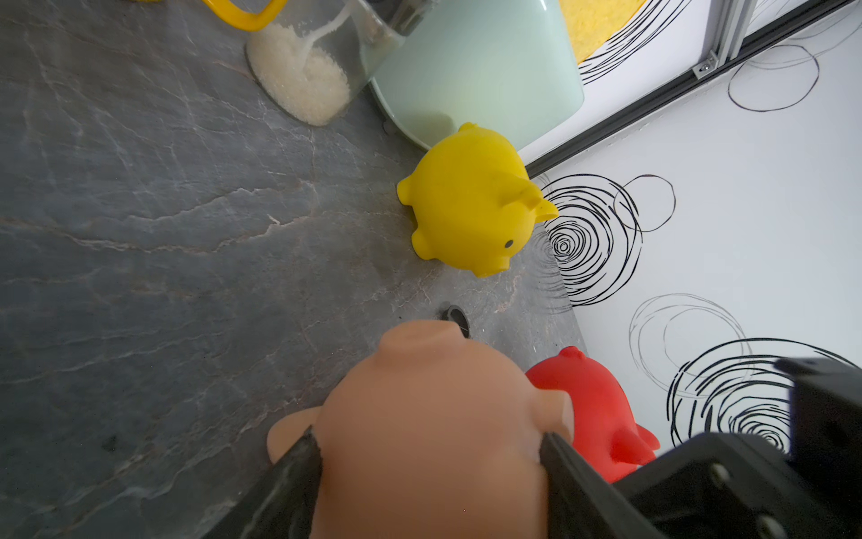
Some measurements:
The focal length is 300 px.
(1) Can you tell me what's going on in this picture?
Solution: A dark gripper is around a peach-coloured pig figure on a grey marbled surface, with a yellow pig, a red figure, a pale green container and a clear container of white grains nearby.
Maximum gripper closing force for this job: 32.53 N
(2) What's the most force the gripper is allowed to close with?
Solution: The gripper may close with at most 32.53 N.
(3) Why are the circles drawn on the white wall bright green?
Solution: They're not green; they're black and grey.
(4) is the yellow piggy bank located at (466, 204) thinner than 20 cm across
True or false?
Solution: true
